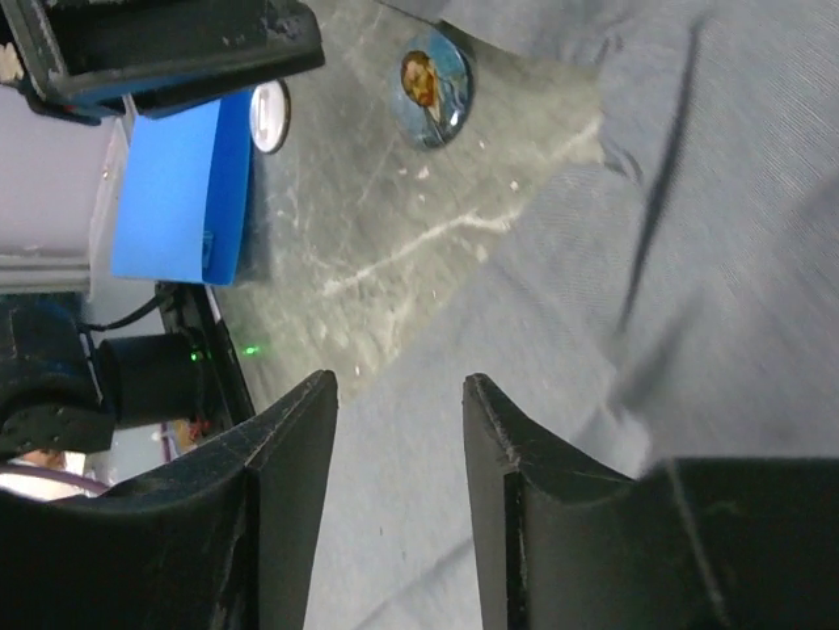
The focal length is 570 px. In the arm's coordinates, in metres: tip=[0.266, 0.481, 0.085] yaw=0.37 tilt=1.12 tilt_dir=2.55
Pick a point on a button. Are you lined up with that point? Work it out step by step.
Button: at (433, 85)
Where the gripper would land if it went straight down: (553, 363)
Error right in the image ≈ -0.056 m
Error up in the image ≈ 0.105 m
Image right, in the arm's axes = (cos(yaw), sin(yaw)) = (cos(0.37), sin(0.37)) = (0.932, 0.362)
Image up, in the arm's axes = (-sin(yaw), cos(yaw)) = (-0.362, 0.932)
Move = error right * image right + error up * image up = -0.056 * (0.932, 0.362) + 0.105 * (-0.362, 0.932) = (-0.090, 0.078) m
New position = tip + move = (0.266, 0.481) + (-0.090, 0.078) = (0.176, 0.559) m
Distance to move = sqrt((-0.090)^2 + 0.078^2) = 0.119 m
Lined up (within 0.02 m)? 0.119 >= 0.02, so no
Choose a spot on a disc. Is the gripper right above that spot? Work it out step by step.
Disc: at (270, 108)
Where the gripper would land if it went straight down: (553, 363)
Error right in the image ≈ -0.189 m
Error up in the image ≈ 0.128 m
Image right, in the arm's axes = (cos(yaw), sin(yaw)) = (cos(0.37), sin(0.37)) = (0.932, 0.362)
Image up, in the arm's axes = (-sin(yaw), cos(yaw)) = (-0.362, 0.932)
Move = error right * image right + error up * image up = -0.189 * (0.932, 0.362) + 0.128 * (-0.362, 0.932) = (-0.222, 0.051) m
New position = tip + move = (0.266, 0.481) + (-0.222, 0.051) = (0.044, 0.532) m
Distance to move = sqrt((-0.222)^2 + 0.051^2) = 0.228 m
Lined up (within 0.02 m)? 0.228 >= 0.02, so no
